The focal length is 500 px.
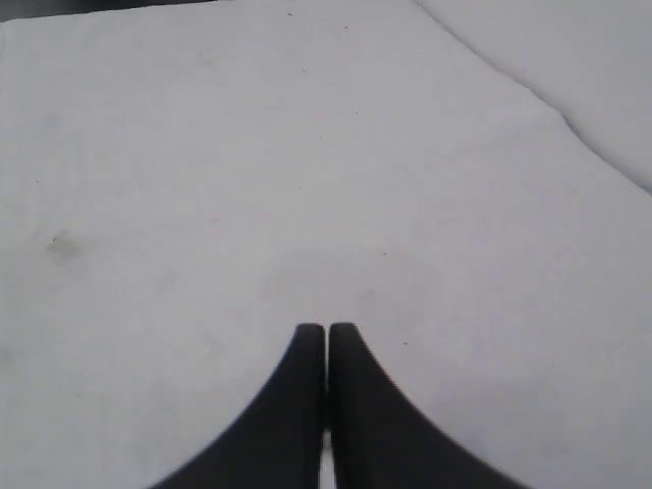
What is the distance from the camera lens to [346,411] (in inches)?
3.20

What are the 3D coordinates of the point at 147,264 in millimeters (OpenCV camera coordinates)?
(-96, 23, 266)

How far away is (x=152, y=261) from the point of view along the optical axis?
0.880 ft

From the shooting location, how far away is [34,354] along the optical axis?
0.226 m

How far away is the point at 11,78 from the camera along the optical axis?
377mm

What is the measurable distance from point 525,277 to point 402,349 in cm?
8.9

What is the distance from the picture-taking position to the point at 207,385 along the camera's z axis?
0.727ft

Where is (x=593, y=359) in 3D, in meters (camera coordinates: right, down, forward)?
(0.131, 0.068, 0.247)

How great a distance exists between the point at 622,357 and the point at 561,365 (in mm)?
34

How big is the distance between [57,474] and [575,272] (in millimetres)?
270

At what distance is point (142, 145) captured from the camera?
336 mm

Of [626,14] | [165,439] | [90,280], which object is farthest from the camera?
[626,14]

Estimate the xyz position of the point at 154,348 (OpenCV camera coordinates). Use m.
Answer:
(-0.080, 0.059, 0.233)

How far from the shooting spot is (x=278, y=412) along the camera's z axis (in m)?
0.078

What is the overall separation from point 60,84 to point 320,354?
1.204ft

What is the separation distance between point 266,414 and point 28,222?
25.8cm

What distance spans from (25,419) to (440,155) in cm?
28.2

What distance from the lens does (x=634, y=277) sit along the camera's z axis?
0.287m

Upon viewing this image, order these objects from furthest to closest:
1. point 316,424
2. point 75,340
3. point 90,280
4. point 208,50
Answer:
point 208,50 → point 90,280 → point 75,340 → point 316,424

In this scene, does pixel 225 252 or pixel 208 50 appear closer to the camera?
pixel 225 252

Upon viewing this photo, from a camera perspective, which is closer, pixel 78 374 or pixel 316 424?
pixel 316 424

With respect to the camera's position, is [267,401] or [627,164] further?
[627,164]

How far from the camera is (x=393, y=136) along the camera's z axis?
1.201 ft
